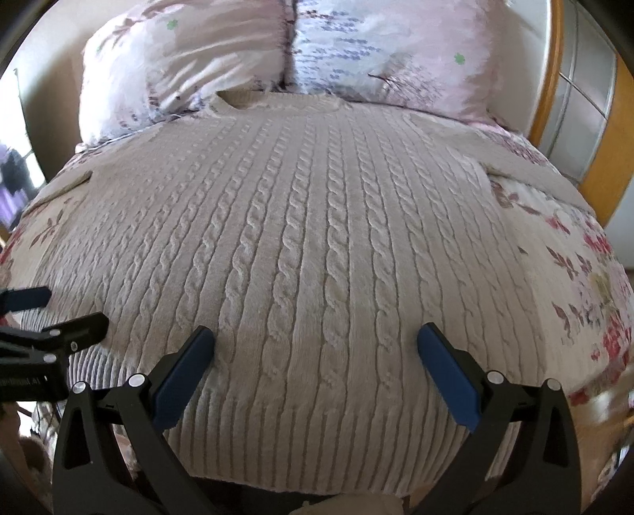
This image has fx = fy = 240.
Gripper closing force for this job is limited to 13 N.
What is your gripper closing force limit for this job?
My gripper closing force is limited to 13 N.
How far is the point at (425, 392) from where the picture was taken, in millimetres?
87mm
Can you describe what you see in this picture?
A beige cable-knit sweater lies on a bed with floral bedding and two pillows behind it, with black gripper fingers with blue pads in the foreground.
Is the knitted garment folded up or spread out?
Spread out flat
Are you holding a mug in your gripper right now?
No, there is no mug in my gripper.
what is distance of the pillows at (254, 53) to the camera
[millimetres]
299mm
